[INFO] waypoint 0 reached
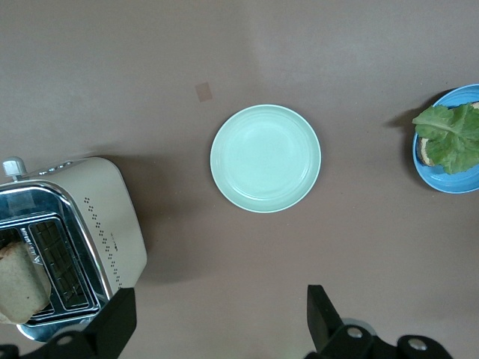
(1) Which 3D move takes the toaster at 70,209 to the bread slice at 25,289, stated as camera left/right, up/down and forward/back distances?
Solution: 75 millimeters left / 113 millimeters down / 21 millimeters forward
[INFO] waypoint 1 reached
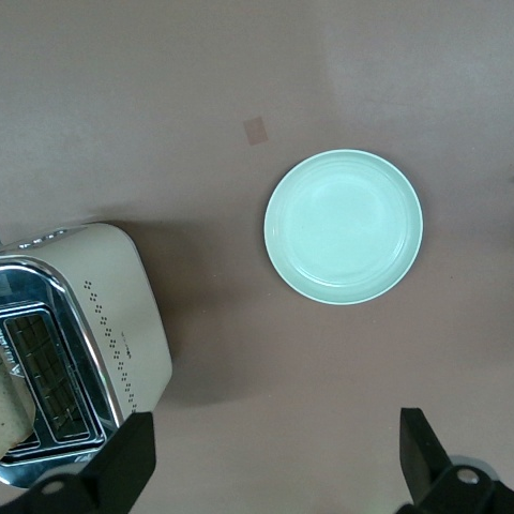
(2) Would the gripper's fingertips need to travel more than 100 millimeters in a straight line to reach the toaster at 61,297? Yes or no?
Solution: yes
